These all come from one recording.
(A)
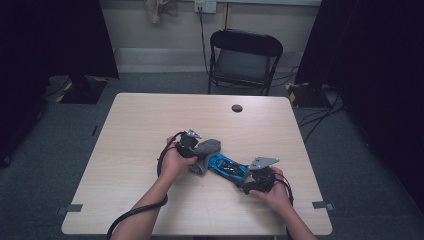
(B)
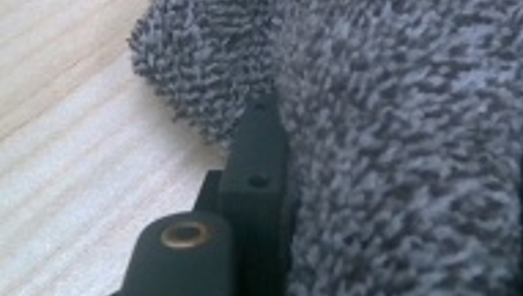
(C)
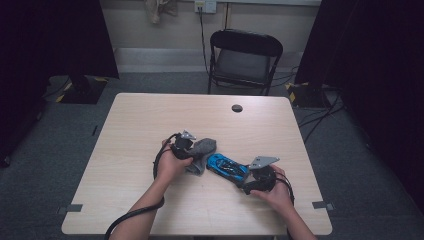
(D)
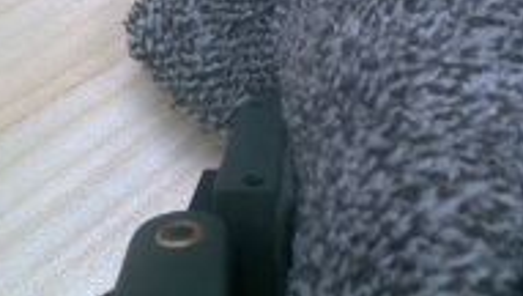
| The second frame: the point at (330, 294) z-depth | 6.4 cm |
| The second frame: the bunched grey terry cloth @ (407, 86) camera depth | 6.5 cm |
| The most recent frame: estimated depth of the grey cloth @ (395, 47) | 6.7 cm |
